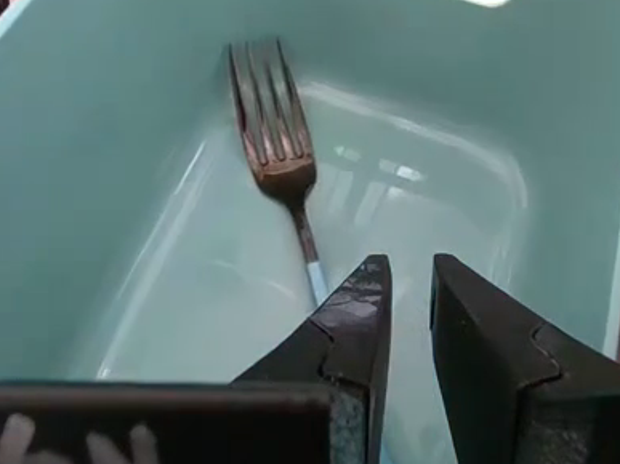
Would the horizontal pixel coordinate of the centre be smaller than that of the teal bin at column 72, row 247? no
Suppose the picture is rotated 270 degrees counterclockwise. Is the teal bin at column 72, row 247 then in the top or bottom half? top
